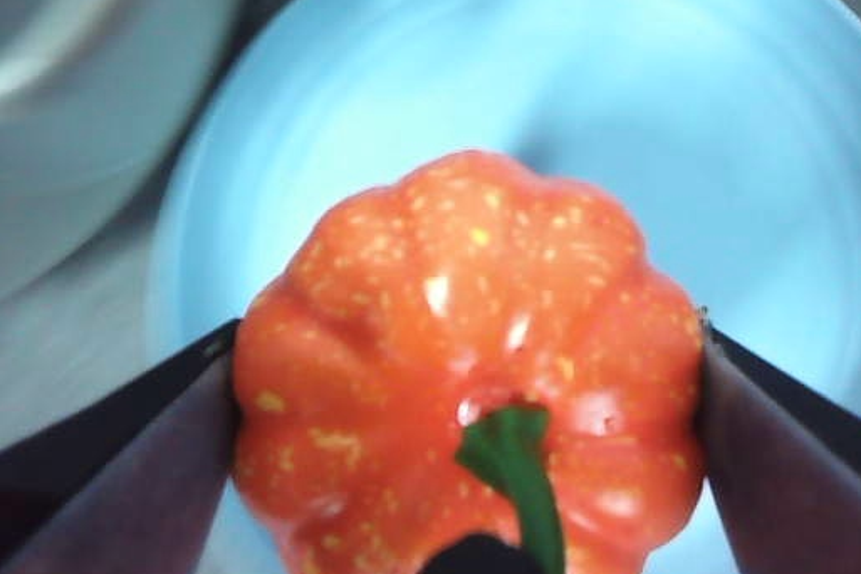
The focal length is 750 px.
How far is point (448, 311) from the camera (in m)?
0.103
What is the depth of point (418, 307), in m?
0.103
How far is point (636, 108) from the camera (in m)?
0.217
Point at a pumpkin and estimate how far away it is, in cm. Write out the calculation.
Location: (469, 371)
Opposite edges: (235, 375), (697, 375)
Size in the image = 697 - 235 = 462 px
Physical size: about 6.8 cm
Distance = focal length * physical size / size in the image = 750 * 6.8 / 462 = 11.0 cm
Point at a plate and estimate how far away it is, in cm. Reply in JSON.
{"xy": [724, 96], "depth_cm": 21.2}
